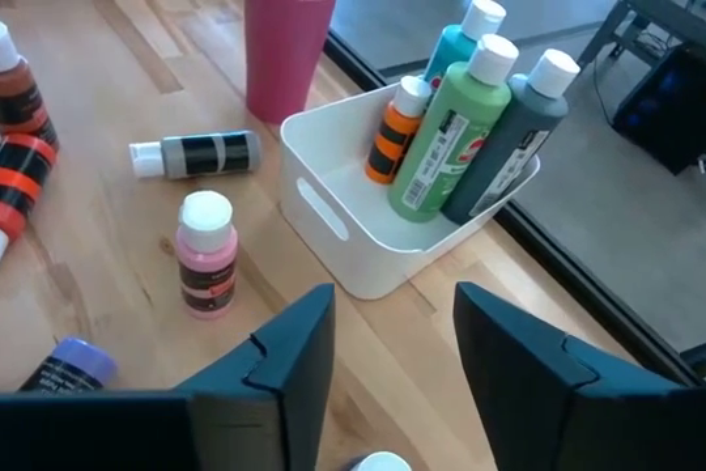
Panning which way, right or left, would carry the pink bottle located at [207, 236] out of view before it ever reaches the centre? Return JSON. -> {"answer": "right"}
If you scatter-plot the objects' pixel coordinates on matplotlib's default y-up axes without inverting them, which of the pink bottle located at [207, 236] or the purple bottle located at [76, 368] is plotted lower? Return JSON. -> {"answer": "the pink bottle"}
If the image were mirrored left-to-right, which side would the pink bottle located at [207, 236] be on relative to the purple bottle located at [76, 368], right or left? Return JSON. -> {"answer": "left"}
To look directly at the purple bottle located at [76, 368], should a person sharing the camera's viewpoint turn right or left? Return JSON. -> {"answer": "left"}
